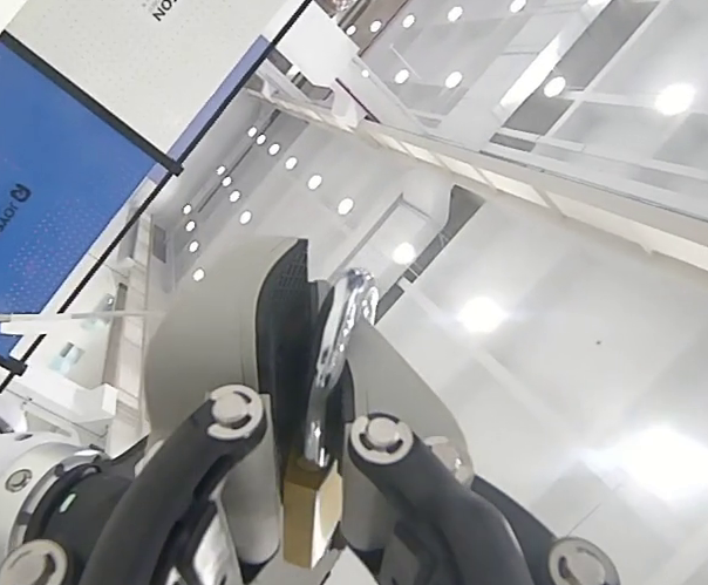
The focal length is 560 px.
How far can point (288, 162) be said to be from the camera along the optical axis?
8.10m

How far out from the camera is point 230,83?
2.82m

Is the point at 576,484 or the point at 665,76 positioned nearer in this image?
the point at 576,484

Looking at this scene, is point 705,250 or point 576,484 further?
point 576,484

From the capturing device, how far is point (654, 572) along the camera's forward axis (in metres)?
4.23

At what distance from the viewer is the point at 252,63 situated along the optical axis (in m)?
2.80

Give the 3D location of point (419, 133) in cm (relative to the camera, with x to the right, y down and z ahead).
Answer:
(78.1, -191.7, 680.1)

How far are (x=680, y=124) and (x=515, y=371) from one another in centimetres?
260.5

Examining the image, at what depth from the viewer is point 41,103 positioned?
2.59 meters

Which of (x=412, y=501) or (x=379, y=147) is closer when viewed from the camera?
(x=412, y=501)

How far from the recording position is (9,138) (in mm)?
2603

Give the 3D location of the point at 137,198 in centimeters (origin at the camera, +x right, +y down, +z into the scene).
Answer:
(-114.5, -49.8, 290.5)

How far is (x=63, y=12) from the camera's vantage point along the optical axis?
2.49 metres

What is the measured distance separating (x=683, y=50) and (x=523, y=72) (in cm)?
148.6

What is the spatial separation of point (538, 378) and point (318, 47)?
14.369ft

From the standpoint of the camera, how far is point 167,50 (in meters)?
2.66

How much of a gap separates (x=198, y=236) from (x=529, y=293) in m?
4.71

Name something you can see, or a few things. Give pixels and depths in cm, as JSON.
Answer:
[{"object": "lock", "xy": [306, 516], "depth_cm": 12.1}]
